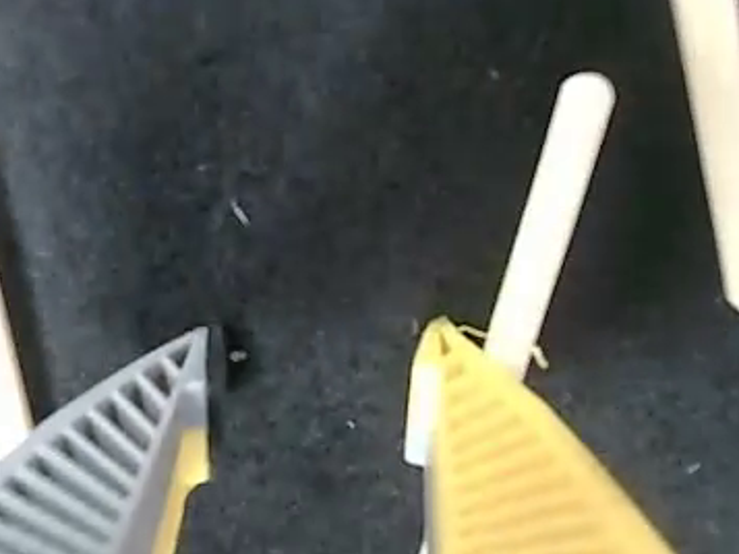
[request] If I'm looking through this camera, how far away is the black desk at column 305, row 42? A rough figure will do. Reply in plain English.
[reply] About 10 centimetres from the camera.
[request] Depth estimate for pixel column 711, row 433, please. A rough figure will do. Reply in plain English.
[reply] Somewhere near 13 centimetres.
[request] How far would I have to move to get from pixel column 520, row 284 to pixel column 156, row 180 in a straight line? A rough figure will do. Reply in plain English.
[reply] Straight line: 5 centimetres.
